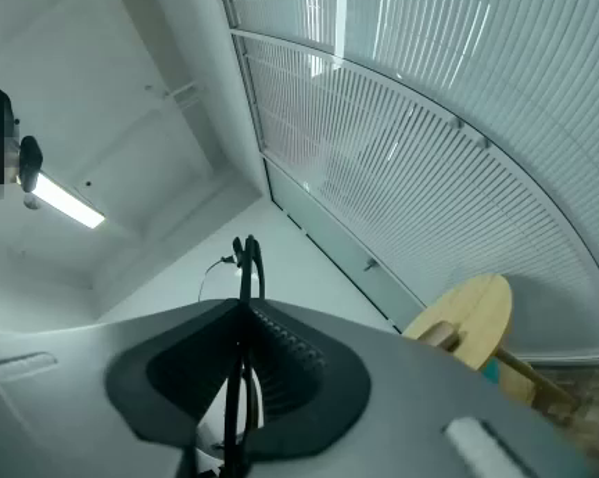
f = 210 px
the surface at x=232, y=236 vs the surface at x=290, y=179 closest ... the surface at x=290, y=179
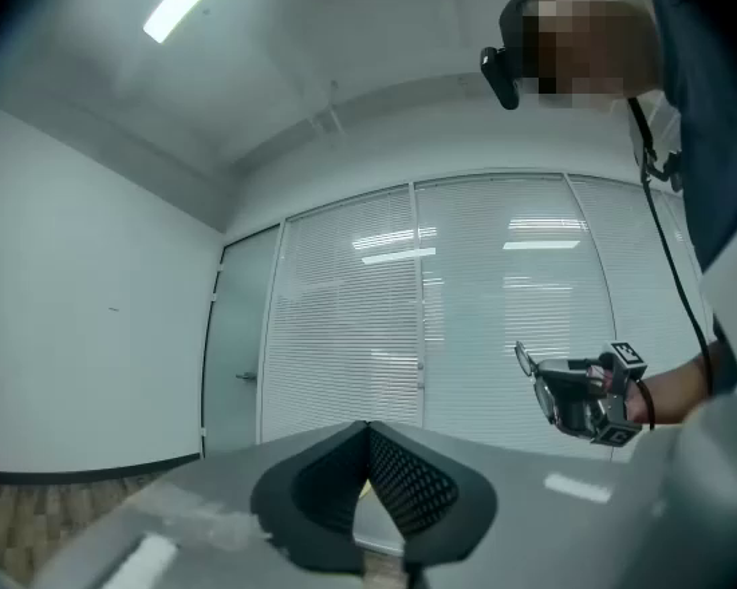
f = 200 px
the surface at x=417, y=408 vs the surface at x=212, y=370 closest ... the surface at x=417, y=408
